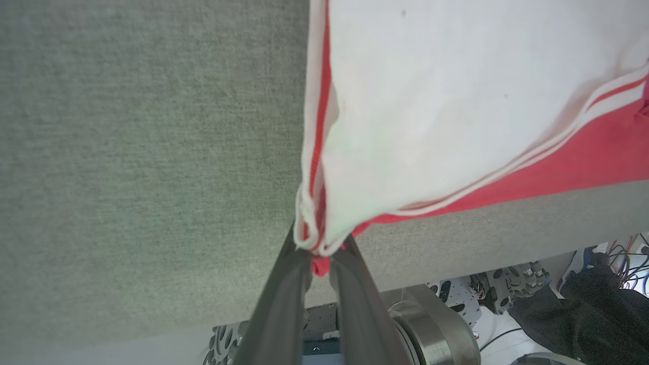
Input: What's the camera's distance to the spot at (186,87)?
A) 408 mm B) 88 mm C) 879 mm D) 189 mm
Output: B)
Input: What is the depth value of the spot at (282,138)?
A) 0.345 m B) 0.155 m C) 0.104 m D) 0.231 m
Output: C)
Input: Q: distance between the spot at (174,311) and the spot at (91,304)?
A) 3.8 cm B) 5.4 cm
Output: A)
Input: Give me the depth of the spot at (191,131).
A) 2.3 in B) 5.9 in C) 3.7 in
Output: C)
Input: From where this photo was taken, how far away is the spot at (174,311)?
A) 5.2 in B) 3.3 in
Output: A)
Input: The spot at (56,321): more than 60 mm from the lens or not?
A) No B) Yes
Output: B)
